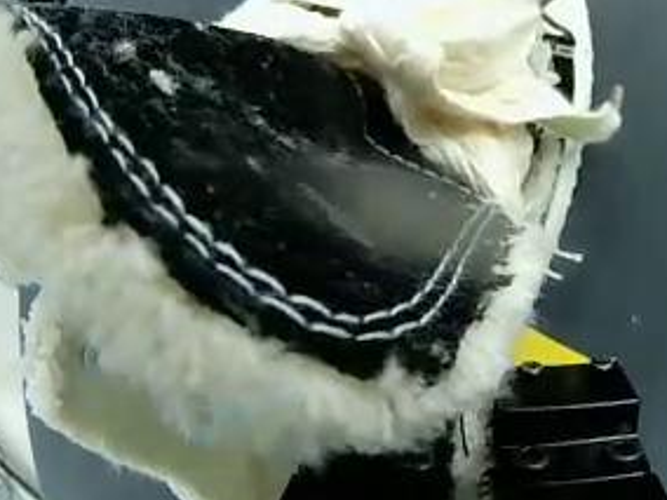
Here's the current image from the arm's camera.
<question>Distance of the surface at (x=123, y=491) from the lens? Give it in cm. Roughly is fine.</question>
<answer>23 cm</answer>
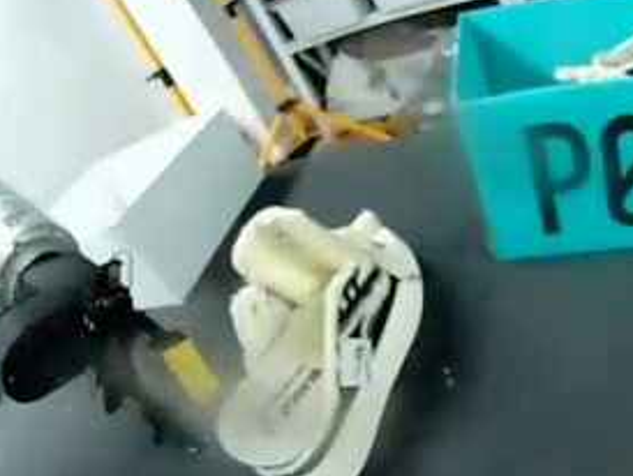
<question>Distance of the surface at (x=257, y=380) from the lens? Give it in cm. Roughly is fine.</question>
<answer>35 cm</answer>
